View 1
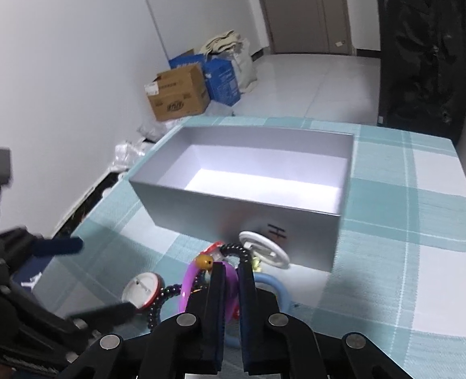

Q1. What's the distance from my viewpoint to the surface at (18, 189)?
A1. 717 mm.

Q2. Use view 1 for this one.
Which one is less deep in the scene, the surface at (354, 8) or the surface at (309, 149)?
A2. The surface at (309, 149).

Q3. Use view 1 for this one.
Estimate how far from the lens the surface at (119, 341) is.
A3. 62 mm.

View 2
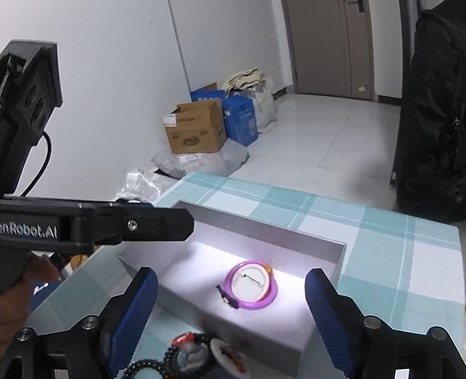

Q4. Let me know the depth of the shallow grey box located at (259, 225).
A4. 223 mm.

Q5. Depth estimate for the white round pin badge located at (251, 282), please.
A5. 223 mm.

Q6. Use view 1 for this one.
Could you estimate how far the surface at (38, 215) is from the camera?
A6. 808 mm.

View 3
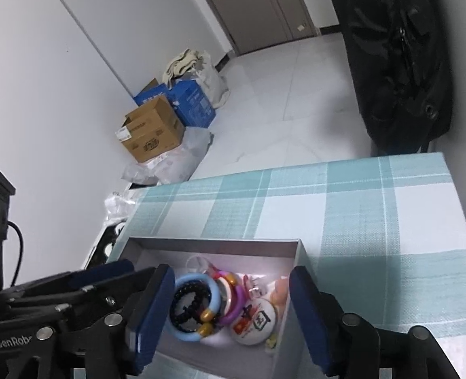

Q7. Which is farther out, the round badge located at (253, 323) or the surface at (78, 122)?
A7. The surface at (78, 122).

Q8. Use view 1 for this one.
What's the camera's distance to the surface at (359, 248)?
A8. 177 mm.

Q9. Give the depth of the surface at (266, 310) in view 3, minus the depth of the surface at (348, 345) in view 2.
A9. 124 mm.

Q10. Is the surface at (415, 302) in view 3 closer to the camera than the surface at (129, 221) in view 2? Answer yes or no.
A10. No.

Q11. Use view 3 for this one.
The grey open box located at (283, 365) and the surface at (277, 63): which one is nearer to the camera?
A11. The grey open box located at (283, 365).

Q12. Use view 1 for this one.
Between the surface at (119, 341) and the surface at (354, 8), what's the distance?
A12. 2549 mm.

